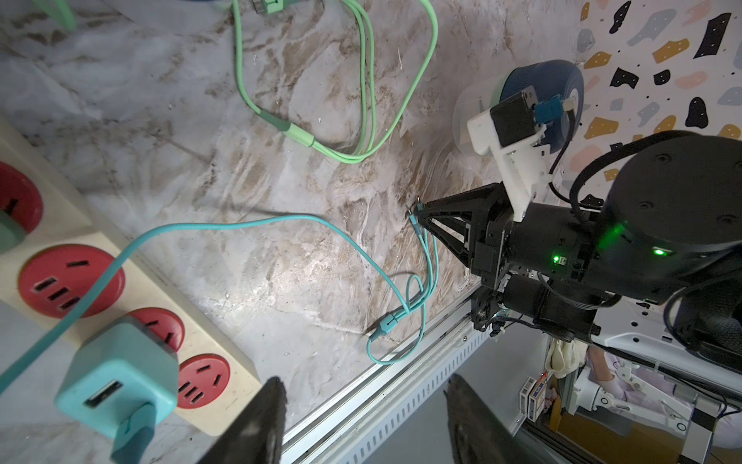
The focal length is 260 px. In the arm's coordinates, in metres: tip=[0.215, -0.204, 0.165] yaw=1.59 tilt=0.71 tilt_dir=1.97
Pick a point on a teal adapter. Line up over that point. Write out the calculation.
Teal adapter: pixel (119, 385)
Where the gripper would land: (249, 273)
Offset right in the image ≈ -0.074 m
Offset up in the image ≈ -0.013 m
Image right, in the arm's axes = (cos(yaw), sin(yaw)) = (cos(1.59), sin(1.59)) = (-0.019, 1.000)
Image up, in the arm's axes = (-sin(yaw), cos(yaw)) = (-1.000, -0.019)
Move = offset right · image right + offset up · image up = -0.074 · (-0.019, 1.000) + (-0.013) · (-1.000, -0.019) = (0.014, -0.074) m
Target = tip + move = (0.215, -0.204) + (0.014, -0.074) = (0.229, -0.278) m
Distance to move = √(0.014² + (-0.074)²) = 0.075 m
Already lined up (within 0.02 m)? 0.075 ≥ 0.02, so no
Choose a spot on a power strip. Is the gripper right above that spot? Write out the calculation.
Power strip: pixel (70, 224)
Where the gripper would land: (249, 273)
Offset right in the image ≈ -0.085 m
Offset up in the image ≈ 0.051 m
Image right, in the arm's axes = (cos(yaw), sin(yaw)) = (cos(1.59), sin(1.59)) = (-0.019, 1.000)
Image up, in the arm's axes = (-sin(yaw), cos(yaw)) = (-1.000, -0.019)
Move = offset right · image right + offset up · image up = -0.085 · (-0.019, 1.000) + 0.051 · (-1.000, -0.019) = (-0.049, -0.086) m
Target = tip + move = (0.215, -0.204) + (-0.049, -0.086) = (0.166, -0.290) m
Distance to move = √((-0.049)² + (-0.086)²) = 0.099 m
Lined up (within 0.02 m)? 0.099 ≥ 0.02, so no
